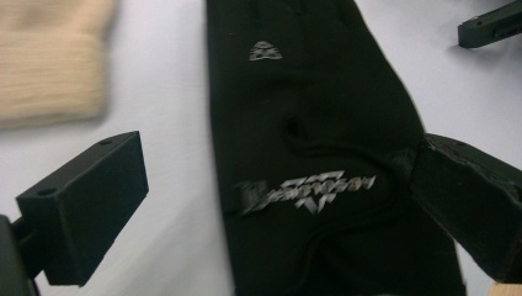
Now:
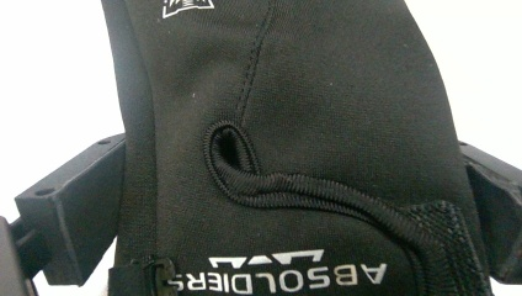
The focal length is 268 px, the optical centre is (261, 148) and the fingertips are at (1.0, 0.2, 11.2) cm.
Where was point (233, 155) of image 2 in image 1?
[295, 132]
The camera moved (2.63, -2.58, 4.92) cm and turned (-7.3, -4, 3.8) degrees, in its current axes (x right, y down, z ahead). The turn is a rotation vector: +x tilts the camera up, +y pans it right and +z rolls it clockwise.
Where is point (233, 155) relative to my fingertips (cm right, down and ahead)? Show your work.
Match in image 1: (295, 132)
Lens distortion: small
With the camera's turn undone = (295, 132) rotated by (7.3, 4, -3.8) degrees = (313, 94)
Parallax in x = 313 − 233 = 80 px
Pixels from centre = 313 − 261 = 52 px
Depth = (focal length × move right − pixels from centre × move ahead) ÷ parallax = (268 × 2.63 − 52 × 4.92) ÷ 80 = (704.84 − 255.84) ÷ 80 = 449 ÷ 80 = 5.6 cm
Right of the camera = (x − centre x) × depth ÷ focal length = (233 − 261) × 5.6 ÷ 268 = -0.6 cm
Down from the camera = (y − centre y) × depth ÷ focal length = (155 − 148) × 5.6 ÷ 268 = 0.1 cm
Offset = (right, down, depth) − fingertips = (-0.6, 0.1, 5.6) − (1.0, 0.2, 11.2) = (-1.6, -0.1, -5.6) cm
Between the fingers? no
